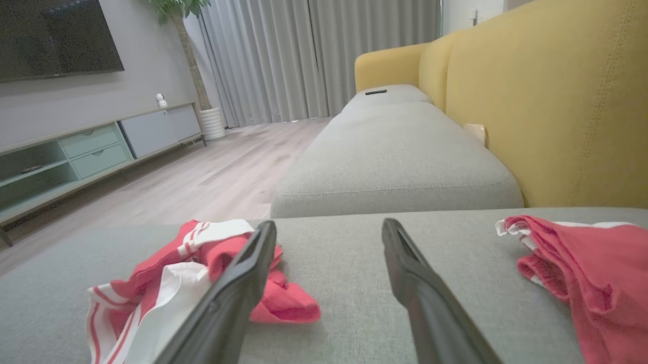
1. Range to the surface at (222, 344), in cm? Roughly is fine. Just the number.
6
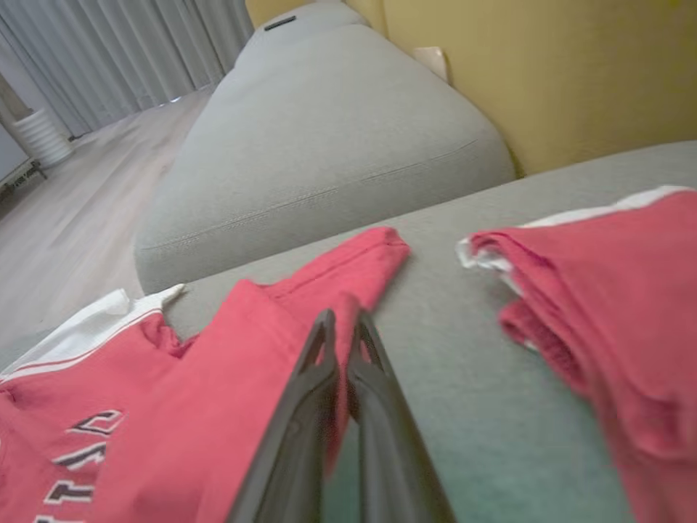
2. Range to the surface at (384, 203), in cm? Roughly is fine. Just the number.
46
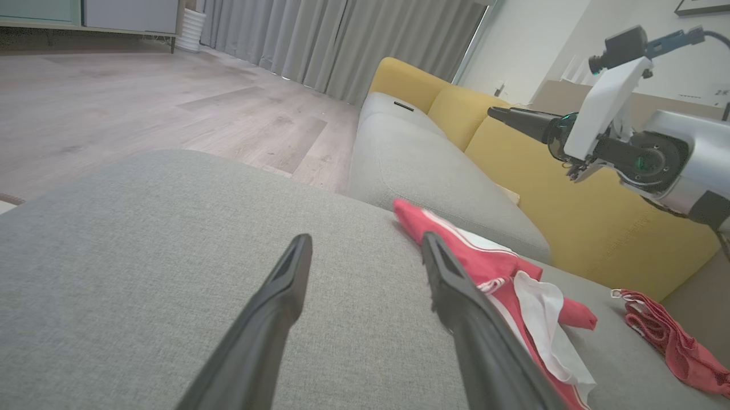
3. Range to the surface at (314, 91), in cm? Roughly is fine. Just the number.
333
